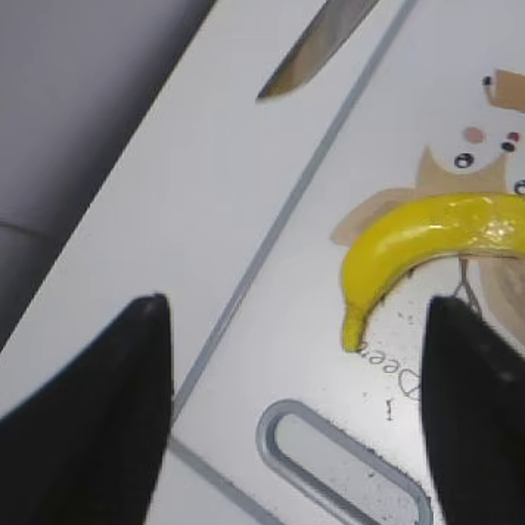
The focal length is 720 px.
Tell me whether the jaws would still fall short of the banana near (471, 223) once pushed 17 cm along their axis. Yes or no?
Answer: yes
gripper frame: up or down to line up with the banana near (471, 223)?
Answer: down
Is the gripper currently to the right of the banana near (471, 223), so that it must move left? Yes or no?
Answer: no
